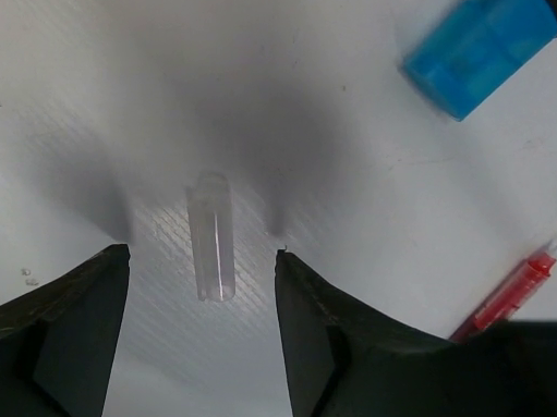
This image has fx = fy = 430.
### how much distance between gripper fingers and the red pen
Give it in centimeters.
13.1 cm

### What forward distance along the approach axis separates the fingertips from the blue highlighter? Give it in centimeters.
2.9 cm

### Follow the gripper's pointing line: does it get within 5 cm of the blue highlighter? Answer yes or no.
No

